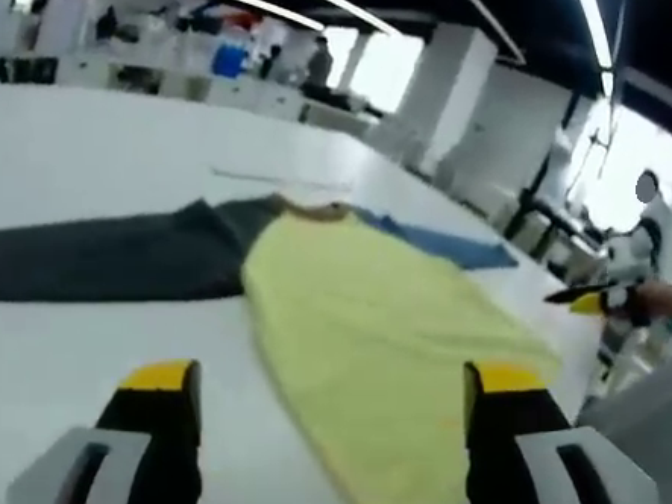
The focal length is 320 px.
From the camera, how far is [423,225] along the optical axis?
2.092 ft

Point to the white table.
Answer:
(14, 161)

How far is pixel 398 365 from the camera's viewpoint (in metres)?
0.267

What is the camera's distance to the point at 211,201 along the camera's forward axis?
15.57 inches

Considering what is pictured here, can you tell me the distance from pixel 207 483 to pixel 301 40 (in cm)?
676.0

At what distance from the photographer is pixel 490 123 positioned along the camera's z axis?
4.292m

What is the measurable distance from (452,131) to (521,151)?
1.102m

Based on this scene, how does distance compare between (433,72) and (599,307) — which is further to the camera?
(433,72)

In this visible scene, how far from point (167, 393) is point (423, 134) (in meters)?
4.495

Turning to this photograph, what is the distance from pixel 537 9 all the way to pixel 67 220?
13.588 feet

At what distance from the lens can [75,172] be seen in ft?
1.025

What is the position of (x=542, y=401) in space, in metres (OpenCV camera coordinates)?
(0.061, 0.046, 0.074)

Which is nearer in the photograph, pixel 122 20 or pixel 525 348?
pixel 525 348

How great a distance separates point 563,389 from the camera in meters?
0.305

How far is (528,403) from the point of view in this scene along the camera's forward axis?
0.248ft

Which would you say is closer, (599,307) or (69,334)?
(69,334)

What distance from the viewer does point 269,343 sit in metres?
0.235

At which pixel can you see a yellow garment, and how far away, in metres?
(363, 345), 0.273 metres

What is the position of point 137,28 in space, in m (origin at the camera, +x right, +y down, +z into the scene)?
(-3.267, -3.594, 3.556)
